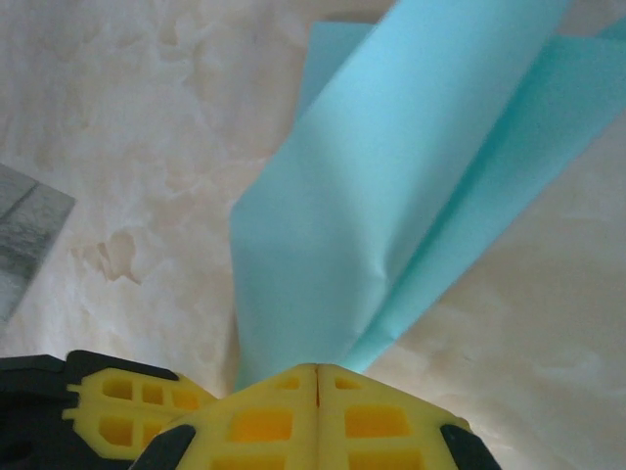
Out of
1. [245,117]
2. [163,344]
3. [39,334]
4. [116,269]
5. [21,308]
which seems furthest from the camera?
[21,308]

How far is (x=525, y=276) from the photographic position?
87 millimetres

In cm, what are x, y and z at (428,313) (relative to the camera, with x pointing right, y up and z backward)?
(3.1, -2.0, -10.2)

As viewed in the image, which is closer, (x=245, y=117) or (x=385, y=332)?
(x=385, y=332)

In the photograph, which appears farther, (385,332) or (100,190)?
(100,190)

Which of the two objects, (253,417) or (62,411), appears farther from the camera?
(62,411)

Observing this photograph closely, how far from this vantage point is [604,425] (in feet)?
0.26

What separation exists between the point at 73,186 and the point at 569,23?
244 mm

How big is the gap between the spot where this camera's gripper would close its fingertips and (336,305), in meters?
0.02

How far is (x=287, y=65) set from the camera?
0.407 ft

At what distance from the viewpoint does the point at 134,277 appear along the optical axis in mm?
191

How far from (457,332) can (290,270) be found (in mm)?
46

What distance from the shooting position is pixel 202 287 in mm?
158

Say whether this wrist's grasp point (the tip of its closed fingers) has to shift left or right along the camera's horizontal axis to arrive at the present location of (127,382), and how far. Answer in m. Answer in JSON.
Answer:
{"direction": "left", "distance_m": 0.065}

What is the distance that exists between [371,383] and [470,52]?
0.07 metres

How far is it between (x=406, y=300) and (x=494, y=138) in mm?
39

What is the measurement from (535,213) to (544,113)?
25mm

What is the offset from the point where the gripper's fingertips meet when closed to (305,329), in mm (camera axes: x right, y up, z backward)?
(-3, 11, -9)

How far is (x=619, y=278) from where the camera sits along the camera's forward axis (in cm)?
7.7

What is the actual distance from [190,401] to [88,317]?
123 mm

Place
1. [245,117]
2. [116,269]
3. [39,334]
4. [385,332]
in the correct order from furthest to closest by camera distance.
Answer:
1. [39,334]
2. [116,269]
3. [245,117]
4. [385,332]

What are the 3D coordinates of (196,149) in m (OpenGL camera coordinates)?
(-0.047, 0.036, -0.155)

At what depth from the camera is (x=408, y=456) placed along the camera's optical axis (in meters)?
0.06

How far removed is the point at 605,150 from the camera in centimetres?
7.7

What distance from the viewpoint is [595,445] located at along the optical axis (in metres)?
0.08

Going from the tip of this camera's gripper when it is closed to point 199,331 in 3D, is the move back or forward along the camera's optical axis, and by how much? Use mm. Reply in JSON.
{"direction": "forward", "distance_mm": 69}

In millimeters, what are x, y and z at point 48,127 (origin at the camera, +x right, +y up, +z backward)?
(-169, 71, -243)
